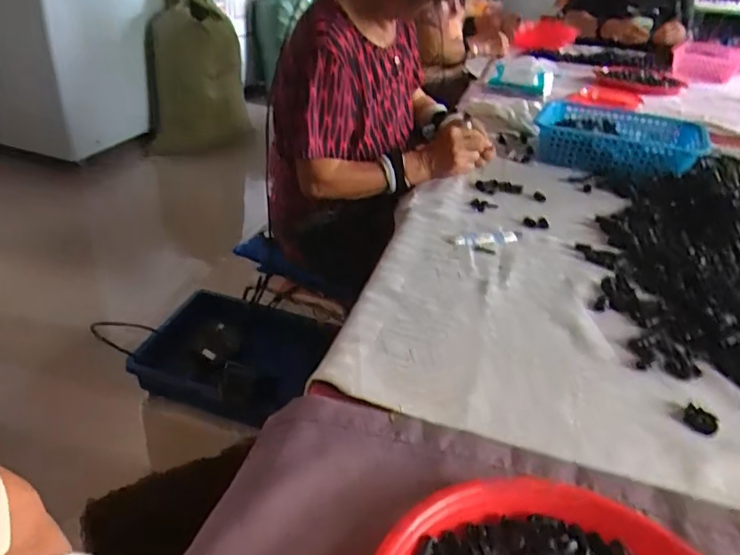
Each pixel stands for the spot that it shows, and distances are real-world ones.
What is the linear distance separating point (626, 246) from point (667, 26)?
1872 millimetres

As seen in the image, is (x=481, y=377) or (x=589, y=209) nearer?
(x=481, y=377)

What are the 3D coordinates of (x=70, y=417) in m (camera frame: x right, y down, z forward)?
(-0.649, 0.304, 1.142)

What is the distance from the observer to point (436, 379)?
0.553 meters

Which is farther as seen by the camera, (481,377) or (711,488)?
(481,377)

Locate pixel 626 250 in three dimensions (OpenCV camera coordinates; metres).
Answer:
(0.361, -0.039, 0.809)

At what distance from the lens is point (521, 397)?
551 millimetres

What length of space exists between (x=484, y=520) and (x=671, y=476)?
7.26 inches

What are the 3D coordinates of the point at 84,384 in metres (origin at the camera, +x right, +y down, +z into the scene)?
(-0.636, 0.239, 1.176)

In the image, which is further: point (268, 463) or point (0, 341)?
point (0, 341)

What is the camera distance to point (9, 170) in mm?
2275

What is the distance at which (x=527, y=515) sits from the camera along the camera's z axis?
42.1 cm

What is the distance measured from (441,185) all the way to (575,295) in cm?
36.7

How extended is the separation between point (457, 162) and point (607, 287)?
378 millimetres

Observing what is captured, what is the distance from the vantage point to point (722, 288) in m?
0.698

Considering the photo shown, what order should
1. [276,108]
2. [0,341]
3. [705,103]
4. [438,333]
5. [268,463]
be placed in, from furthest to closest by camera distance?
[705,103] > [0,341] > [276,108] > [438,333] > [268,463]

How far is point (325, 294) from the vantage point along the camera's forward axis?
1.084 meters

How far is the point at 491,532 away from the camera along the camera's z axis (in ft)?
1.332

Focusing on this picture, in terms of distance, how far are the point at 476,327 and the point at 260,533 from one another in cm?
34.6

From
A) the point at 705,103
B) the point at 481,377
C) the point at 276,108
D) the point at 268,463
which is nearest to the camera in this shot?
the point at 268,463

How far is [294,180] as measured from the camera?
1.022 metres

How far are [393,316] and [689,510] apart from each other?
320 mm

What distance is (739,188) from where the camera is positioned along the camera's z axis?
0.912 m
